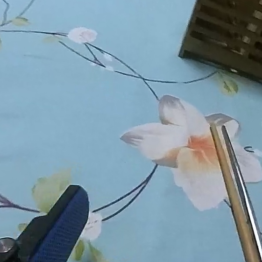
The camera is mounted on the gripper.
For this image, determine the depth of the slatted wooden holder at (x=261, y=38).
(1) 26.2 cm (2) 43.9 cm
1
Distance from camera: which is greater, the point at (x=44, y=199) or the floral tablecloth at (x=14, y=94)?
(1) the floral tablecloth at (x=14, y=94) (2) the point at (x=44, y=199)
1
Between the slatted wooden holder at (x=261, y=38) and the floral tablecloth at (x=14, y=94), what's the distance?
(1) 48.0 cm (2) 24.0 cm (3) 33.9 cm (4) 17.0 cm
2
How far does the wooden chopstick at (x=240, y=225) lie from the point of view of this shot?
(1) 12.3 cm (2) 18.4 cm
2
